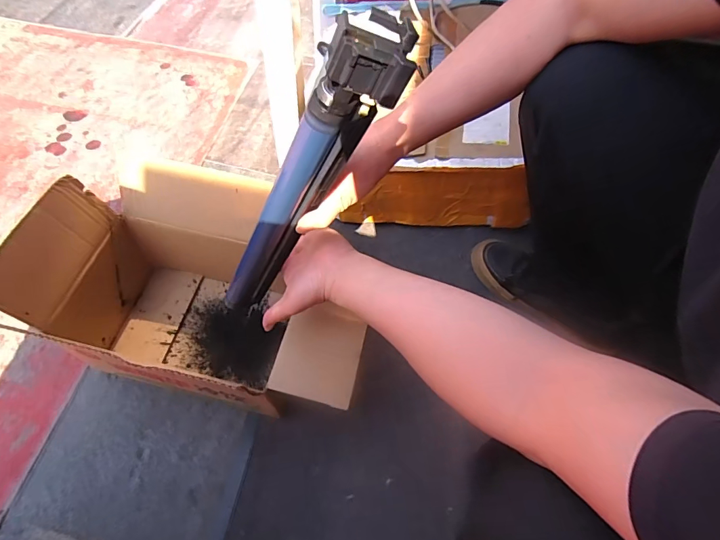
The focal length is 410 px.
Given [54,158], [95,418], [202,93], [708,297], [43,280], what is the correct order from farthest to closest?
[202,93] → [54,158] → [95,418] → [43,280] → [708,297]

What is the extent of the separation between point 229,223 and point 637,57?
1.658ft

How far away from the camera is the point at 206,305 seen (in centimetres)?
71.2

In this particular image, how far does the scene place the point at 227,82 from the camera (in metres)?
1.016

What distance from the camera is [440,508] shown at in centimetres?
55.0

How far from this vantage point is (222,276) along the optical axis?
72.3 cm

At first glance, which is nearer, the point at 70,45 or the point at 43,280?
the point at 43,280

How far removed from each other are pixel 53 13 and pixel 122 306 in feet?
3.365

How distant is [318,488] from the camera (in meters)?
0.579

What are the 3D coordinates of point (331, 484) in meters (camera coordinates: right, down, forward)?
(-0.039, 0.293, 0.581)

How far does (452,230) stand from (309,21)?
2.758 ft

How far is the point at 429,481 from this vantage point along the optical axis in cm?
57.0

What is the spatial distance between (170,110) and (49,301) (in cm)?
59.3

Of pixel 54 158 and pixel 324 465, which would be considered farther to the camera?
pixel 54 158

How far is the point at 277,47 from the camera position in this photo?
0.885 m

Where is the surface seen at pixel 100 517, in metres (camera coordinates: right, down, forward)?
(-0.346, 0.328, 0.560)

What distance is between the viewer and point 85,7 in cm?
113.6

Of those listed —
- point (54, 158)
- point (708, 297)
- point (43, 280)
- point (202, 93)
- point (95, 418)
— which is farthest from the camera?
point (202, 93)

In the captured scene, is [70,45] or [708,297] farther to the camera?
[70,45]

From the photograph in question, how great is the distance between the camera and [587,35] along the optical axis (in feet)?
1.146

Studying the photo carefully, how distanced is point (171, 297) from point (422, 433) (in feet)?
1.542

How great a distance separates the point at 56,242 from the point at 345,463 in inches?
19.35

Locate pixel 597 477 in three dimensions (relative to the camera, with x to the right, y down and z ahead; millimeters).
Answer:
(119, 103, 213)
